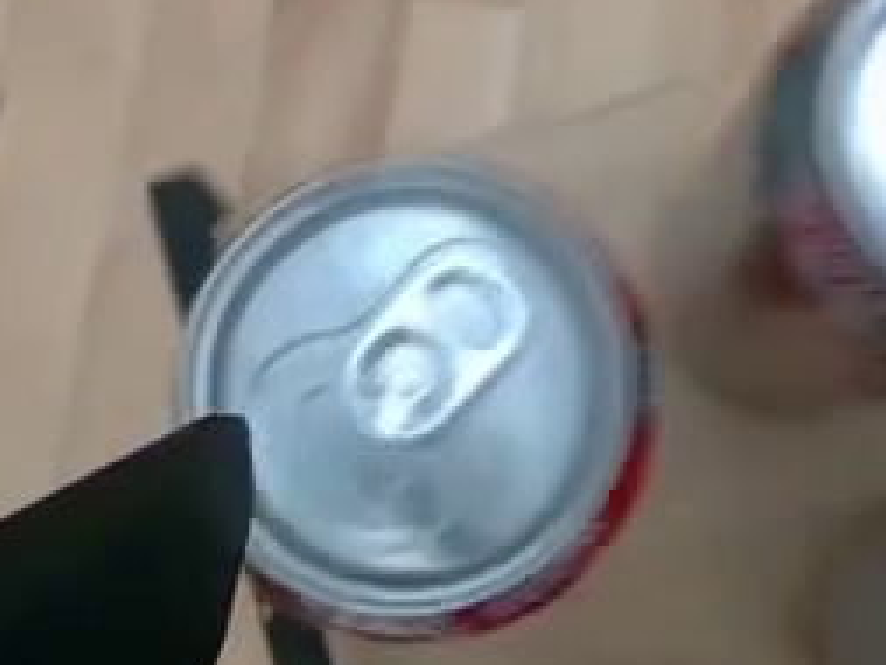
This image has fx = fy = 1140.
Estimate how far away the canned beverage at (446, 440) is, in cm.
13.5
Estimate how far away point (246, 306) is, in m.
0.135
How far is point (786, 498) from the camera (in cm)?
40.0
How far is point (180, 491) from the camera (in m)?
0.088
